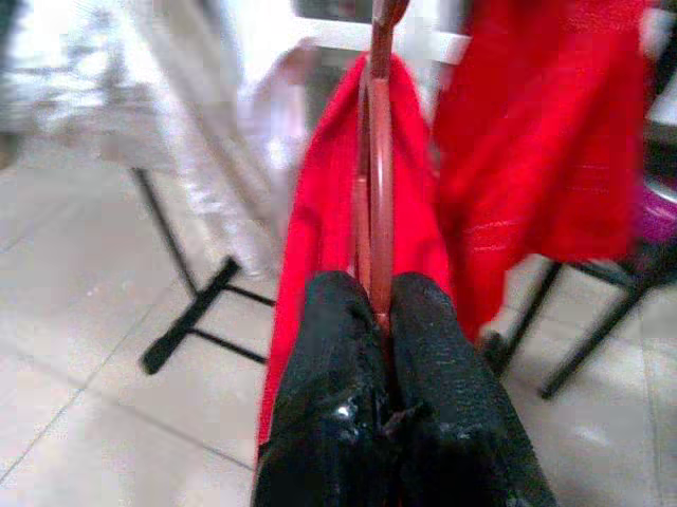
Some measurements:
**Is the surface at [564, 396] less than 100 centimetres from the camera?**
Yes.

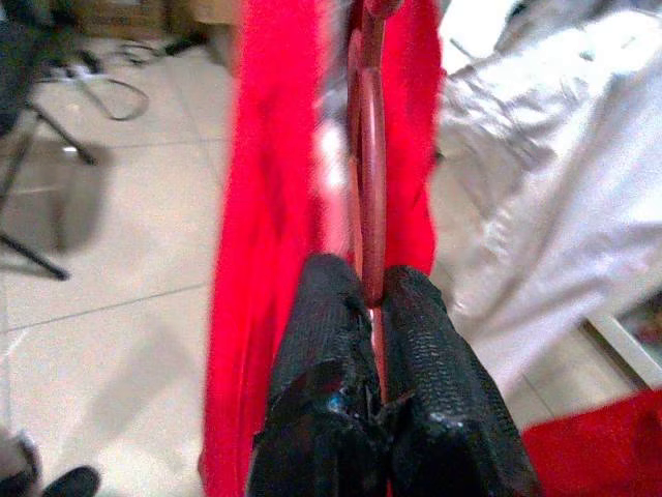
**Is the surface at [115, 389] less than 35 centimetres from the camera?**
No.

